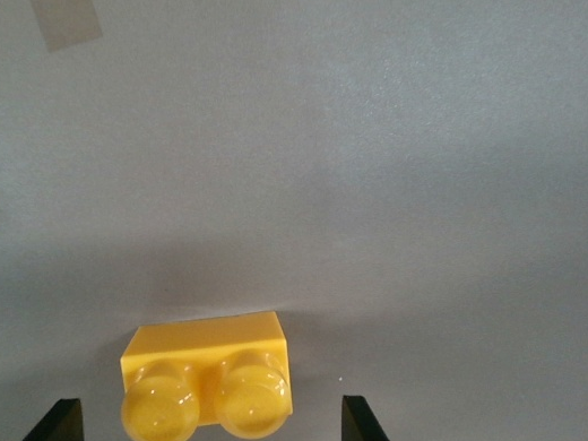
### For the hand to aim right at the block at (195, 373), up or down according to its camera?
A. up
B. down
A

